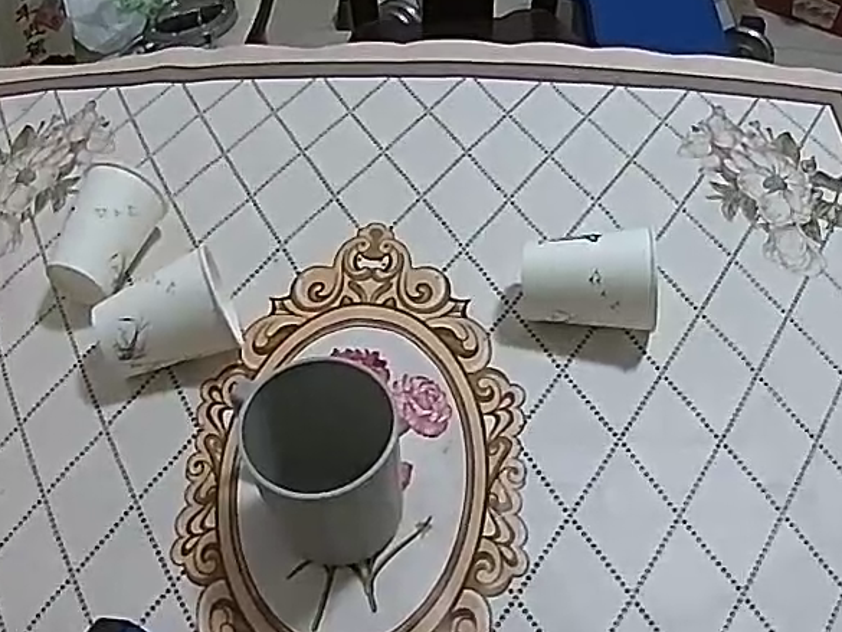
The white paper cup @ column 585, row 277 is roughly 5.9 cm across.
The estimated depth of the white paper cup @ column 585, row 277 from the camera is 57.1 cm.
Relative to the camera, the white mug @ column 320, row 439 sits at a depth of 48.1 cm.
